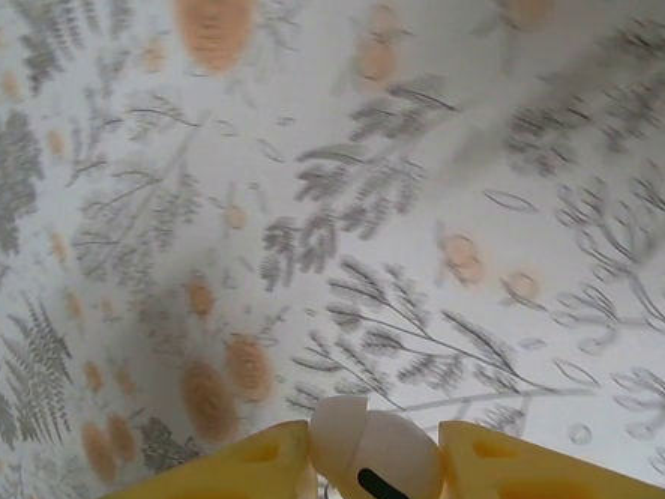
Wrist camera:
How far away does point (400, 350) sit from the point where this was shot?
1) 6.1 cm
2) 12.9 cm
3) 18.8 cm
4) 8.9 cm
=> 3) 18.8 cm
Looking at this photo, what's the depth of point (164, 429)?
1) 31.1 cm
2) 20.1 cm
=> 1) 31.1 cm
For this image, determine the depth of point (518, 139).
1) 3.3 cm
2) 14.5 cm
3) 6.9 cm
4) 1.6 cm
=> 2) 14.5 cm
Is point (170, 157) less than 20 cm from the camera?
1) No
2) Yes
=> 1) No
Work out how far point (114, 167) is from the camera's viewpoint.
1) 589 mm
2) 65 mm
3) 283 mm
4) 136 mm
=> 3) 283 mm
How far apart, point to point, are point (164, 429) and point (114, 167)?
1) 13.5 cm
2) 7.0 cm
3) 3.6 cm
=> 1) 13.5 cm
